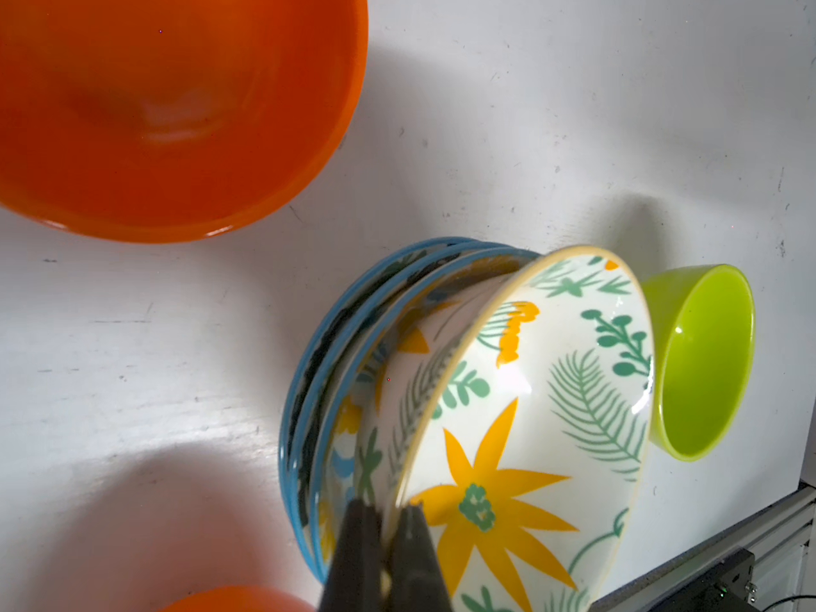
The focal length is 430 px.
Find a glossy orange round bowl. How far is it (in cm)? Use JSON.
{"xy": [116, 58], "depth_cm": 13.1}
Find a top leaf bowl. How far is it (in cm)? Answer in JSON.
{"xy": [505, 424], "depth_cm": 17.1}
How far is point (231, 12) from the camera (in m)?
0.137
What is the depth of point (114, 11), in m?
0.129
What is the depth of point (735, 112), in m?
0.347
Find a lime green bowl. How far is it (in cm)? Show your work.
Position in the image: (705, 387)
Edges: (696, 267), (708, 451)
Size in the image = √((708 − 696)² + (451 − 267)²) = 184 px
Physical size ≈ 11.5 cm
Distance = focal length × physical size / size in the image = 430 × 11.5 / 184 = 26.9 cm
